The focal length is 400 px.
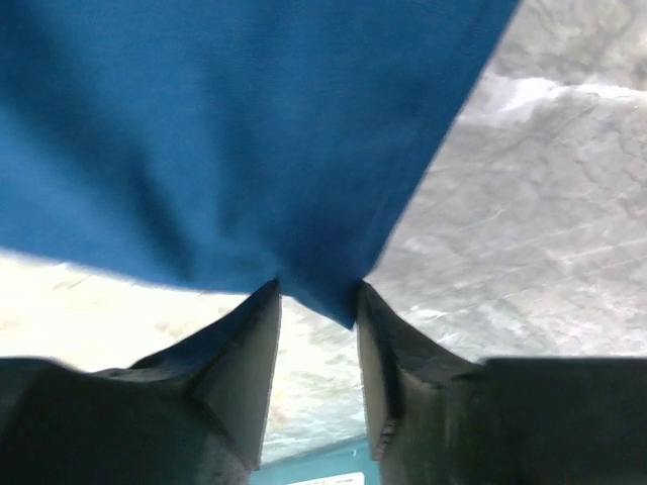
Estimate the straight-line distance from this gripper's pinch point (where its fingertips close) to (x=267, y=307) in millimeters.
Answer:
31

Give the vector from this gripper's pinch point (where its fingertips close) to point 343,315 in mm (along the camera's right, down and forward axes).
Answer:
(10, 13, 17)

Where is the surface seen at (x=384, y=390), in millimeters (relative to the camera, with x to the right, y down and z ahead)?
(10, 29, 75)

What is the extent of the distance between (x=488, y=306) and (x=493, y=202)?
0.065 meters

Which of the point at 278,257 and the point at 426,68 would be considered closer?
the point at 426,68

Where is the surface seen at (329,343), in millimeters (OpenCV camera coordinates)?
(-1, 51, 198)

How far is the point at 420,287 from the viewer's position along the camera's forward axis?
16.6cm

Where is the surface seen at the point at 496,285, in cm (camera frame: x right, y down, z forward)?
(6.9, 1.9, 16.5)

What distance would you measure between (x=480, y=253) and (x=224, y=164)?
0.098 metres

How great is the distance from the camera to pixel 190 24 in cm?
8.9

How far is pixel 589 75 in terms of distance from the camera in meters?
0.100

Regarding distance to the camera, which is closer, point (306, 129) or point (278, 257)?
point (306, 129)

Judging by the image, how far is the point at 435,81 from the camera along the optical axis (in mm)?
100

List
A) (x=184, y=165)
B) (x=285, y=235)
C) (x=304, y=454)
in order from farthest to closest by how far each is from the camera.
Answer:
(x=304, y=454) → (x=285, y=235) → (x=184, y=165)

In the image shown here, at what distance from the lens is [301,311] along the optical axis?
17.7 cm

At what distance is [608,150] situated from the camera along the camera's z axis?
0.382 feet

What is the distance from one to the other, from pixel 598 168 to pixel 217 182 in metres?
0.117

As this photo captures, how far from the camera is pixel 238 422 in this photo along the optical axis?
0.287 ft

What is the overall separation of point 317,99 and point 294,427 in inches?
10.21

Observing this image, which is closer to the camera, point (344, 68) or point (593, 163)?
point (344, 68)

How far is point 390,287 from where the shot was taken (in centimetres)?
16.5

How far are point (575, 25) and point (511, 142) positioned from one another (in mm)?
32

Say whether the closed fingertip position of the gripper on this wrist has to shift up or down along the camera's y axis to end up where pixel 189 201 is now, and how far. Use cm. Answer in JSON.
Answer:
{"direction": "up", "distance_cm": 3.1}

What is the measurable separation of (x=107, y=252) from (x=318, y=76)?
100 mm

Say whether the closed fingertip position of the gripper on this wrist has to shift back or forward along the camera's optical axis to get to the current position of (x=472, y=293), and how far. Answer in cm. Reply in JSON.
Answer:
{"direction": "forward", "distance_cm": 2.0}

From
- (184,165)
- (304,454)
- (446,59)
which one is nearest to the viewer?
(446,59)

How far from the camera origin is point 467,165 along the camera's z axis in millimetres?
119
